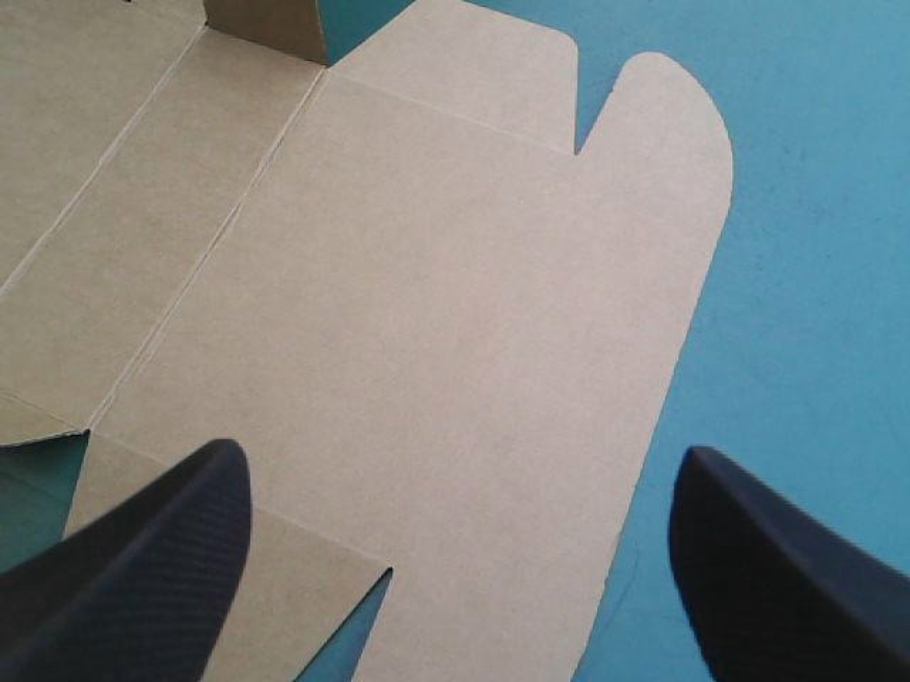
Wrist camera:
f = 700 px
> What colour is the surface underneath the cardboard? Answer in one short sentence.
The surface is blue.
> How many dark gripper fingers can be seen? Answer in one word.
Two
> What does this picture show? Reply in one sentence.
An unfolded brown cardboard box lies on a blue surface, with two dark gripper fingers reaching in from the bottom of the view.
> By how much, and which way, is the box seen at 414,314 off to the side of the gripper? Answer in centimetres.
Probably 2.5 centimetres to the left.
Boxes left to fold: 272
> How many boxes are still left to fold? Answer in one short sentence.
There are 272 boxes left to fold.
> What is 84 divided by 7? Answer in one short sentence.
84 divided by 7 is 12.
